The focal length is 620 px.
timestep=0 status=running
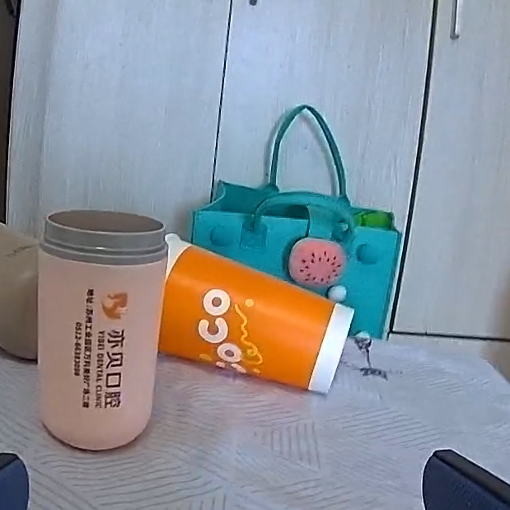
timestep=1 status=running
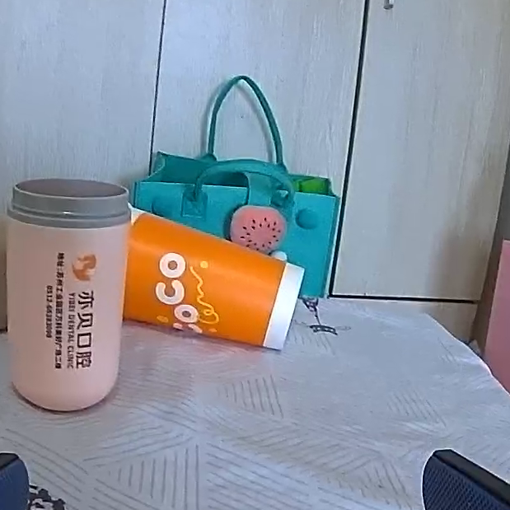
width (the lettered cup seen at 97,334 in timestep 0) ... 0.057 meters.
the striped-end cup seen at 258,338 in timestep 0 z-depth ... 0.378 meters.
